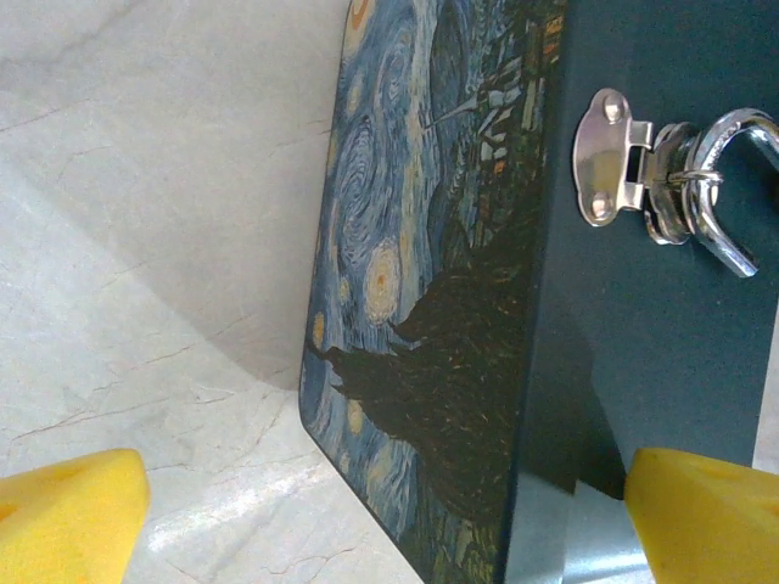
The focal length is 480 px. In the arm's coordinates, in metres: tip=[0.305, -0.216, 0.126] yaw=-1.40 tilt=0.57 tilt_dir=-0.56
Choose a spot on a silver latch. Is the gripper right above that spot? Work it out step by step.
Silver latch: at (674, 185)
Spot straight below the gripper: (278, 371)
Offset right in the image ~ 0.045 m
Offset up in the image ~ 0.054 m
Image right, in the arm's axes = (cos(yaw), sin(yaw)) = (cos(-1.40), sin(-1.40)) = (0.170, -0.985)
Image up, in the arm's axes = (-sin(yaw), cos(yaw)) = (0.985, 0.170)
Move = offset right * image right + offset up * image up = 0.045 * (0.170, -0.985) + 0.054 * (0.985, 0.170) = (0.061, -0.035) m
New position = tip + move = (0.305, -0.216) + (0.061, -0.035) = (0.366, -0.251) m
Length of the move = sqrt(0.061**2 + (-0.035)**2) = 0.070 m
Lined up (within 0.02 m)? 0.070 >= 0.02, so no
